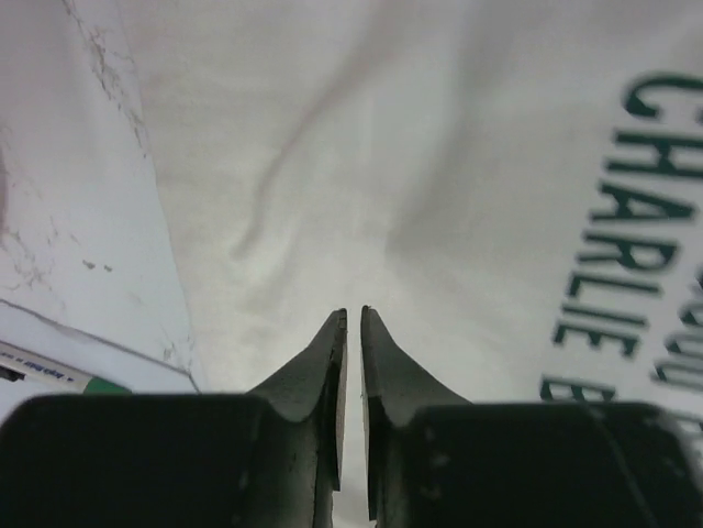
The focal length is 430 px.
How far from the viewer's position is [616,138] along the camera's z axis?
0.13 metres

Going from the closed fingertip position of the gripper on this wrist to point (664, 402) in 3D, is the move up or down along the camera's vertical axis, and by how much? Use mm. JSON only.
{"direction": "down", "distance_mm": 37}

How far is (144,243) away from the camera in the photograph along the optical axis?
219 millimetres

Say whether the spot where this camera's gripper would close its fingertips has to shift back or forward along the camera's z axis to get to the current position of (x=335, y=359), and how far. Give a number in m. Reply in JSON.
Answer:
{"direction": "back", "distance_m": 0.050}

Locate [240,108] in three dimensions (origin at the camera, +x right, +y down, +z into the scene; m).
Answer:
(-0.046, -0.061, 0.167)

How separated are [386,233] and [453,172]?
3.7 centimetres

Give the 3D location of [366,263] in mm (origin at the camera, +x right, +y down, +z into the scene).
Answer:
(4, -1, 184)

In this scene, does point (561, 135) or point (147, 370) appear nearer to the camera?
point (561, 135)

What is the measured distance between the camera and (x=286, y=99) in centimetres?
15.9

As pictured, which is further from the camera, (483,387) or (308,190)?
(483,387)

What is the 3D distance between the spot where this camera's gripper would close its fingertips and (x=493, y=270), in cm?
6.0

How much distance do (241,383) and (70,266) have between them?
0.12m

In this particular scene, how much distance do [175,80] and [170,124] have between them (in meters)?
0.02

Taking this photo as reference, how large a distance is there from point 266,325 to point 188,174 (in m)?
0.08

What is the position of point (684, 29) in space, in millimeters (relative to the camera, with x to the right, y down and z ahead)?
(89, -64, 116)

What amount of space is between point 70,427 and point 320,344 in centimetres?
7.6

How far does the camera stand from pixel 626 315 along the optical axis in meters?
0.16

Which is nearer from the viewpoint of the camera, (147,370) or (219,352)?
(219,352)

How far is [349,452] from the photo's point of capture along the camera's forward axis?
0.346ft

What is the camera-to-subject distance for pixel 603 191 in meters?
0.14

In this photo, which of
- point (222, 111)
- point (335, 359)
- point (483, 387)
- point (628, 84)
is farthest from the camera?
point (483, 387)

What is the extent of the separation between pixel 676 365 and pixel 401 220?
0.12m

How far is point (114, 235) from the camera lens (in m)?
0.22

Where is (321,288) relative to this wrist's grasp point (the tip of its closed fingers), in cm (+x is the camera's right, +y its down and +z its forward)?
(-1.5, -0.8, 4.9)

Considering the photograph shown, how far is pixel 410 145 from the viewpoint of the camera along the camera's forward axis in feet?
0.51

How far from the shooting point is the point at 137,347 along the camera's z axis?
10.44 inches

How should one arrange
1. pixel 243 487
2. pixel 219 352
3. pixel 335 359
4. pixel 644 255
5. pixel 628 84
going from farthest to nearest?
pixel 219 352
pixel 644 255
pixel 628 84
pixel 335 359
pixel 243 487
